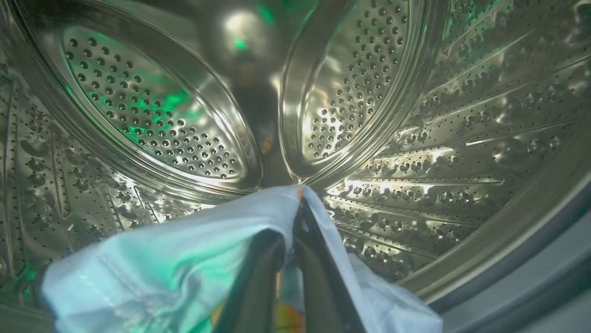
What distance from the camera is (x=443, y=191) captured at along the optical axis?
0.834 ft

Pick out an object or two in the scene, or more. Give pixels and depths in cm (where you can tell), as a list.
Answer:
- steel drum (438, 161): 27.4 cm
- clothes (176, 263)

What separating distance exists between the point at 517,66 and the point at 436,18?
136 mm

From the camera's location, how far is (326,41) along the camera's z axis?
305 mm

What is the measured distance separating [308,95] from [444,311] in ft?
0.987

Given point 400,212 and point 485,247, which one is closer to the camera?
point 485,247

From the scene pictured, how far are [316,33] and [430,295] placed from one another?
30.9 cm

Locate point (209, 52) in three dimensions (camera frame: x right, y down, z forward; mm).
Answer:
(-108, -158, 285)

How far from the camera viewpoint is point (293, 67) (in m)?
0.310

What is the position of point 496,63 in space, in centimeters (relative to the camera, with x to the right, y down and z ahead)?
(21.1, -11.8, 22.6)

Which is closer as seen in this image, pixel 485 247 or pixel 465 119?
pixel 485 247

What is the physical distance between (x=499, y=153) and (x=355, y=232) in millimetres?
183

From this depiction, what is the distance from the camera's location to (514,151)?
0.199 metres

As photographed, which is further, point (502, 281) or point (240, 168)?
point (240, 168)

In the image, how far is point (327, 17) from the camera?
285 mm

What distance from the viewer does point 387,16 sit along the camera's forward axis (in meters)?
0.300

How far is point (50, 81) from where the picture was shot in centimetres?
25.1

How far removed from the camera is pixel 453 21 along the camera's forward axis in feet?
0.882
